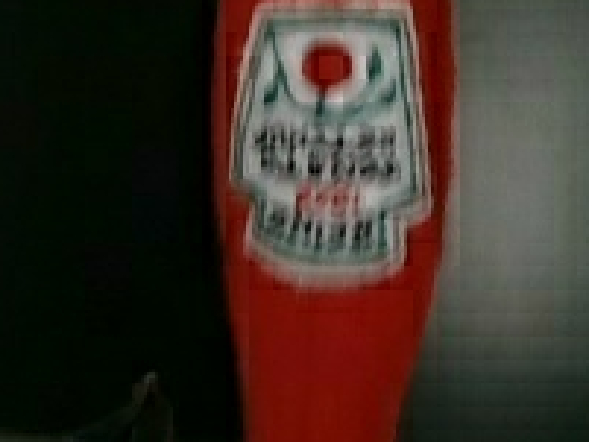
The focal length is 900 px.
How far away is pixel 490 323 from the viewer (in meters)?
0.335

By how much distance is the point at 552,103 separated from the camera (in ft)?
1.123

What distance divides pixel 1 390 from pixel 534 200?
0.205m

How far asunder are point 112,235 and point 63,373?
5.3 centimetres

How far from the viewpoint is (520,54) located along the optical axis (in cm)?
34.2

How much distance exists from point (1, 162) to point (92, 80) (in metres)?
0.045

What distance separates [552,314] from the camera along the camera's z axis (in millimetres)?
338

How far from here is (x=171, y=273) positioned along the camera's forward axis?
32.6 cm

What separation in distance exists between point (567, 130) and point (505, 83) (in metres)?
0.028

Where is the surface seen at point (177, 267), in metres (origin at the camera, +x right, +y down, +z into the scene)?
(-0.043, 0.017, 0.327)

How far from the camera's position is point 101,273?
1.061 ft

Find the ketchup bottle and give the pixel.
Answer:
(332,223)

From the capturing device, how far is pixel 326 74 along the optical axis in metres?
0.279

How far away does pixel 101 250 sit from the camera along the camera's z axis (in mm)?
324

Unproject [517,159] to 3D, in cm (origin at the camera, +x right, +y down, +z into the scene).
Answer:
(8.0, -2.2, 33.9)
